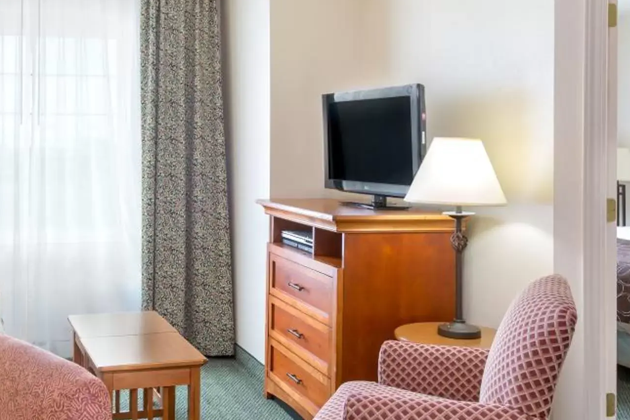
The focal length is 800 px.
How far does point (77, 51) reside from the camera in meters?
4.67

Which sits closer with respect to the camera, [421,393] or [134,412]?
[421,393]

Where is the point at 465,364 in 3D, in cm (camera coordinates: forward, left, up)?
(276, -48, -50)

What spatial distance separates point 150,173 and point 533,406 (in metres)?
3.12

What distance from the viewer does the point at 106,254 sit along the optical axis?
15.8 ft

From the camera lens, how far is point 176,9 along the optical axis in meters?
4.82

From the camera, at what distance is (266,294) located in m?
4.18

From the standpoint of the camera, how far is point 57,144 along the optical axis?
15.3ft

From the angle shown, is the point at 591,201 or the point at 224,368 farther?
the point at 224,368

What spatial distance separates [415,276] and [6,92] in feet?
8.67

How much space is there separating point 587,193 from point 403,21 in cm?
148

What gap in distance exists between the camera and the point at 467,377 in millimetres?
2749

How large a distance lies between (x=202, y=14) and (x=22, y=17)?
109cm

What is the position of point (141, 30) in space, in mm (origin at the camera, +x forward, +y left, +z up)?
(4770, 1068, 1109)

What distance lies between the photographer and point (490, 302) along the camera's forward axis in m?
3.54

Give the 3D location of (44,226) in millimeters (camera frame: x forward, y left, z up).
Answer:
(4630, 1628, -99)

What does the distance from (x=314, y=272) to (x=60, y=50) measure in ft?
7.29

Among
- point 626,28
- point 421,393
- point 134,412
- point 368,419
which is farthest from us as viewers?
point 626,28

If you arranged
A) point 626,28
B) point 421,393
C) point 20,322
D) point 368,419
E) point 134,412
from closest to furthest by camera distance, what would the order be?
point 368,419
point 421,393
point 134,412
point 20,322
point 626,28

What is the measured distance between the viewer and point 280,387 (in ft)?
13.1

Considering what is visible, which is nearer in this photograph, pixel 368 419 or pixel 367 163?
pixel 368 419

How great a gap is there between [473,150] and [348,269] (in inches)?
27.2

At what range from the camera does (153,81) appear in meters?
4.78
